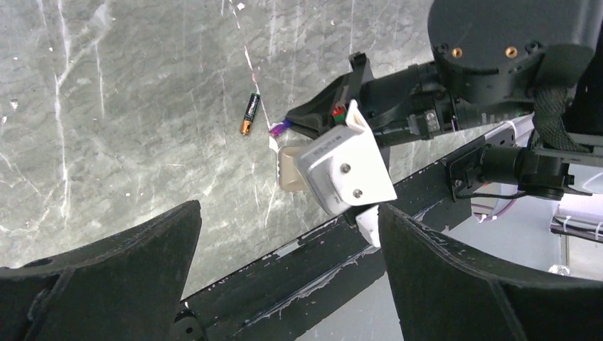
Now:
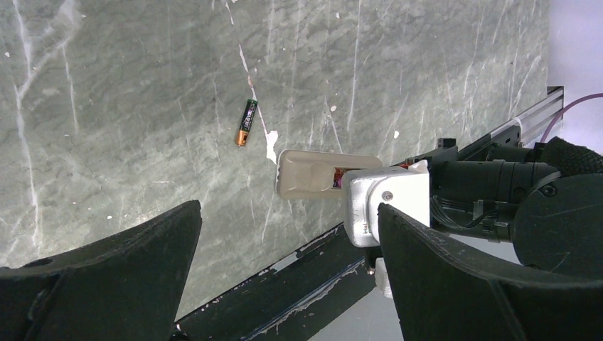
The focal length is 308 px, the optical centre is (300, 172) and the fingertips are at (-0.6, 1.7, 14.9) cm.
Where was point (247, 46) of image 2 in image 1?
[252, 47]
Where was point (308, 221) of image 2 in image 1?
[309, 210]
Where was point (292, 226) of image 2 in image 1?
[293, 214]
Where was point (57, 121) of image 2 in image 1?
[88, 106]
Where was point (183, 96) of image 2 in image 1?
[195, 89]
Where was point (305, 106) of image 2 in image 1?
[304, 102]
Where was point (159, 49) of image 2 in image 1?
[175, 48]
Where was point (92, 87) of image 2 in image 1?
[117, 79]
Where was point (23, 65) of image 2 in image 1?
[63, 58]
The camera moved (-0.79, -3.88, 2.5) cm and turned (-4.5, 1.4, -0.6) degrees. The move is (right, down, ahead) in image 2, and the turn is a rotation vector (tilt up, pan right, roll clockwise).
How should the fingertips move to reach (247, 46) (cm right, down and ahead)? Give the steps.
In image 1: (252, 47)
Lens distortion: small
Corrected for the turn = (252, 47) rotated by (4.5, -1.4, 0.6) degrees = (244, 17)
Shift in y = 17 - 46 = -29 px
Pixels from centre = 17 - 172 = -155 px
Depth = (focal length * move down - pixels from centre * move ahead) / shift = (308 * (-3.88) - (-155) * 2.5) / (-29) = (-1195.04 - (-387.5)) / (-29) = -807.54 / (-29) = 27.8 cm
Right of the camera = (x - centre x) * depth / focal length = (247 - 300) * 27.8 / 308 = -4.8 cm
Down from the camera = (y - centre y) * depth / focal length = (46 - 172) * 27.8 / 308 = -11.4 cm
From the fingertips = (right, down, depth) - fingertips = (-4.8, -11.4, 27.8) - (-0.6, 1.7, 14.9) = (-4.2, -13.1, 12.9) cm
Would the fingertips close on that exact spot? no
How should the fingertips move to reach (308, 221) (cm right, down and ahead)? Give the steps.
In image 1: (309, 210)
Lens distortion: small
Corrected for the turn = (309, 210) rotated by (4.5, -1.4, 0.6) degrees = (301, 186)
Shift in y = 186 - 221 = -35 px
Pixels from centre = 186 - 172 = 14 px
Depth = (focal length * move down - pixels from centre * move ahead) / shift = (308 * (-3.88) - 14 * 2.5) / (-35) = (-1195.04 - 35) / (-35) = -1230.04 / (-35) = 35.1 cm
Right of the camera = (x - centre x) * depth / focal length = (308 - 300) * 35.1 / 308 = 0.9 cm
Down from the camera = (y - centre y) * depth / focal length = (221 - 172) * 35.1 / 308 = 5.6 cm
From the fingertips = (right, down, depth) - fingertips = (0.9, 5.6, 35.1) - (-0.6, 1.7, 14.9) = (1.5, 3.9, 20.2) cm
Would the fingertips close on that exact spot? no
